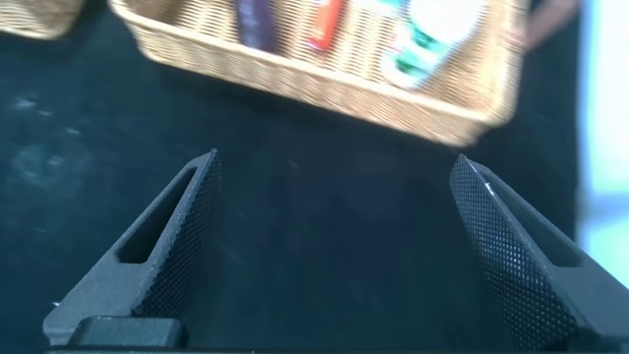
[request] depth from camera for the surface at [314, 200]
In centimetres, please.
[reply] 33.9 cm
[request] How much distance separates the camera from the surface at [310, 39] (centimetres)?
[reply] 36.1 cm
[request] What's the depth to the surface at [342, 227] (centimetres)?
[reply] 33.3 cm
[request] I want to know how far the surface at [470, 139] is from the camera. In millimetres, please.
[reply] 352 mm
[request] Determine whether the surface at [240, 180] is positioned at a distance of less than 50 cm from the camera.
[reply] yes
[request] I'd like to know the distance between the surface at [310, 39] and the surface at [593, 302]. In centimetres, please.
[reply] 35.2 cm
